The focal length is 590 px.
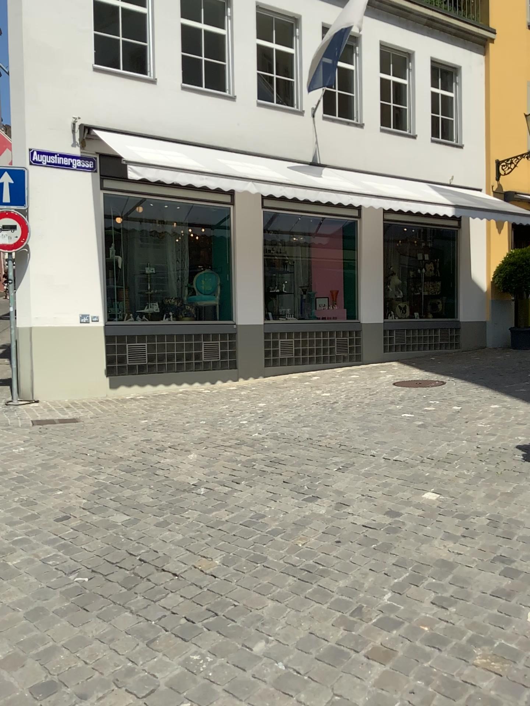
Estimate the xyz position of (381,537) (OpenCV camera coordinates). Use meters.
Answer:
(0.63, 1.03, 3.22)

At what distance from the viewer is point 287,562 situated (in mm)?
2936

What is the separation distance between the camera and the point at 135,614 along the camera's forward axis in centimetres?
247

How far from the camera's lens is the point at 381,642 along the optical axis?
226 centimetres

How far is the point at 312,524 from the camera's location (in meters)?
3.42

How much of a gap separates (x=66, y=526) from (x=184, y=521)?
693 mm

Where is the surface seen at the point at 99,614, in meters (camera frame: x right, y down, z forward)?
(-0.70, 1.11, 2.47)

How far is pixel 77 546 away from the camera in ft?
10.4

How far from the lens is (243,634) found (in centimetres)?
233

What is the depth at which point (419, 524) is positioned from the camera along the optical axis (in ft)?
11.2

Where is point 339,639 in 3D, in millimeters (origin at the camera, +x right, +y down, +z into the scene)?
(285, 1122, 2279)

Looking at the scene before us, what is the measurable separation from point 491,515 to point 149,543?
202 cm

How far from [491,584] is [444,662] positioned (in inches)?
26.9

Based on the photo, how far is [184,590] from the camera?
8.76 ft

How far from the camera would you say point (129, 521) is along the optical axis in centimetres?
352
